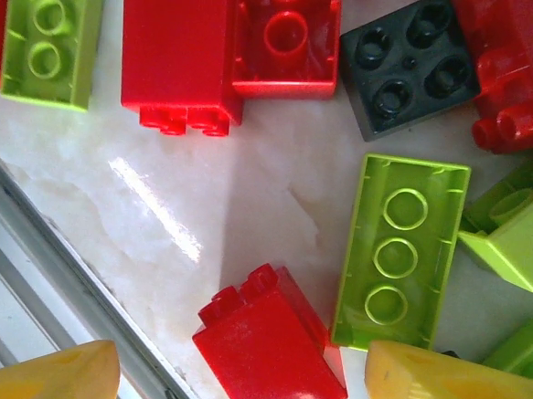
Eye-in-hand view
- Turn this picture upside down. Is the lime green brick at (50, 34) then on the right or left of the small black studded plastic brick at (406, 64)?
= right
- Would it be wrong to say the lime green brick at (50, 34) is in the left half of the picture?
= no
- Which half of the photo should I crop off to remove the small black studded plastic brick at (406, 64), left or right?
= right
